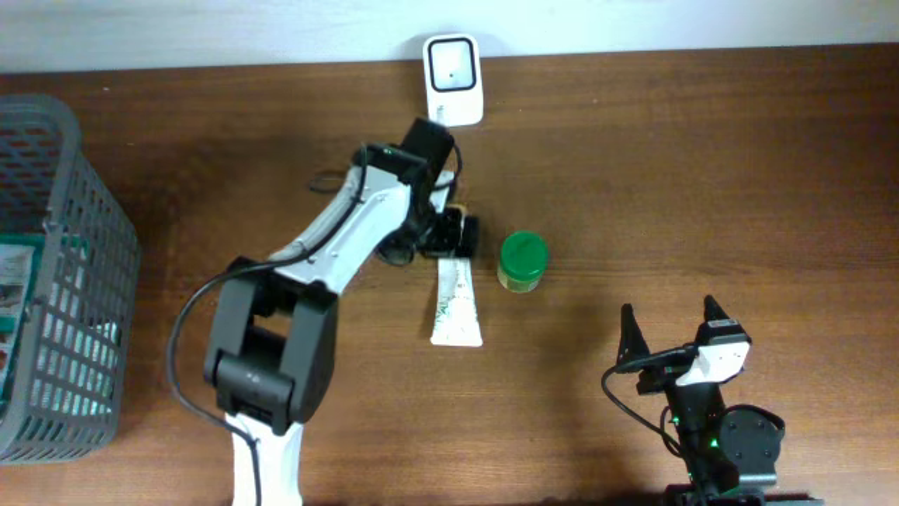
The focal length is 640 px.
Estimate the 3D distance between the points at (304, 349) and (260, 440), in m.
0.120
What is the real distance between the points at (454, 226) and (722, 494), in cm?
42.2
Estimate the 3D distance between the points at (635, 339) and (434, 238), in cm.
27.0
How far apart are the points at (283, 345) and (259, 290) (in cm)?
5.0
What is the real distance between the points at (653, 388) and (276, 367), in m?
0.433
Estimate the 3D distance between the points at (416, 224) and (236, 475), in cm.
32.8
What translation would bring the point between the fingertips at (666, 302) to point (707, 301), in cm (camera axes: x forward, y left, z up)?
-0.3, -4.8, 0.2
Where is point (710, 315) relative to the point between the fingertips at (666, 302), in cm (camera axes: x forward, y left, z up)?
0.0, -5.2, -1.5
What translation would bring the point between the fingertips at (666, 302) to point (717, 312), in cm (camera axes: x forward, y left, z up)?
-2.2, -5.2, -1.0
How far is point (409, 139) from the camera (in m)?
0.732
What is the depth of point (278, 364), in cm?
52.0
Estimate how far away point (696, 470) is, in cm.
66.7
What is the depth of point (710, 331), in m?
0.769
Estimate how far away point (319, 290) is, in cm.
50.4
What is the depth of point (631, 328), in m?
0.731
